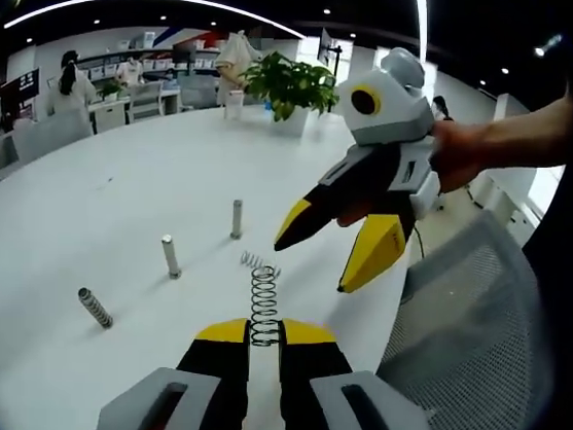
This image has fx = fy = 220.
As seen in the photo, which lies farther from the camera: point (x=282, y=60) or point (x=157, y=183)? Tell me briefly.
Point (x=282, y=60) is more distant.
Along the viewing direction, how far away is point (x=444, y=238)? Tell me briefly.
Around 2031 mm.
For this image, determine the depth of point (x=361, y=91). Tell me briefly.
I'd estimate 147 mm.
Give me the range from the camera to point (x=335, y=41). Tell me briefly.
I'd estimate 4301 mm.
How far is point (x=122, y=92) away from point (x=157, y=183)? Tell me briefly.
roughly 3344 mm
